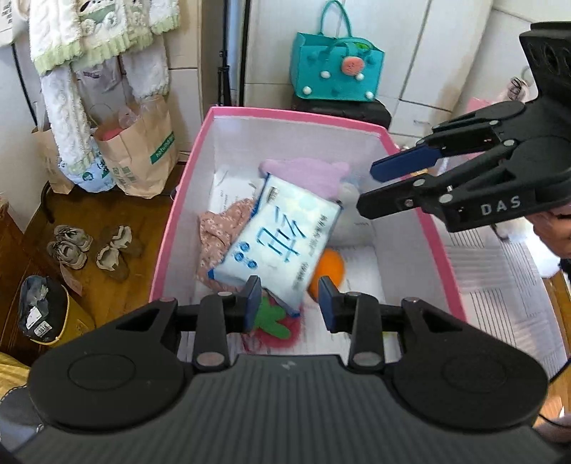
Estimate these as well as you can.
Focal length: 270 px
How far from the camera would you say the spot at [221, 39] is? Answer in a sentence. The spot at [221, 39] lies at roughly 939 mm from the camera.
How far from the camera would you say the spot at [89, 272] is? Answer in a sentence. The spot at [89, 272] lies at roughly 840 mm from the camera.
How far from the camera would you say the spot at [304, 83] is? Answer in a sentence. The spot at [304, 83] lies at roughly 746 mm from the camera.
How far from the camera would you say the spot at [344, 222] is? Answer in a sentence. The spot at [344, 222] lies at roughly 291 mm from the camera.
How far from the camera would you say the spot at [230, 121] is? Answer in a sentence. The spot at [230, 121] lies at roughly 270 mm from the camera.
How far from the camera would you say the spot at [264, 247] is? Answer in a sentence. The spot at [264, 247] lies at roughly 214 mm from the camera.
